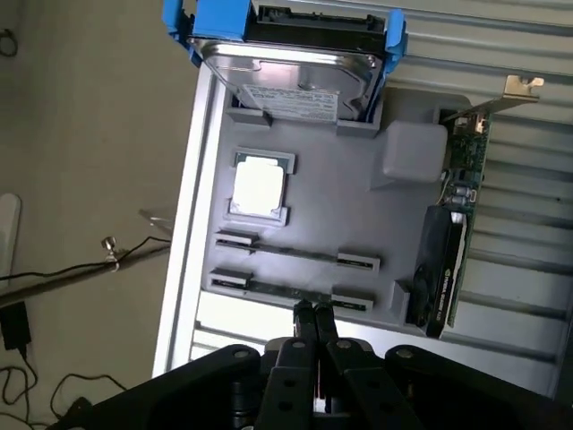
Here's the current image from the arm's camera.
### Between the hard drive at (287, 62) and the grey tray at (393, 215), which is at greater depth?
It would be the grey tray.

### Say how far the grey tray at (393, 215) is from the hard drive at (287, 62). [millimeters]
They're about 177 millimeters apart.

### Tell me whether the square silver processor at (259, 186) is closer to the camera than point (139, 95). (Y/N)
Y.

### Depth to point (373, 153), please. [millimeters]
Around 309 millimeters.

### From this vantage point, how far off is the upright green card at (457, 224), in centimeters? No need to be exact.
24 centimeters, roughly.

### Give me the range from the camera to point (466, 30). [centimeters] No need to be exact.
Estimated at 30 centimeters.

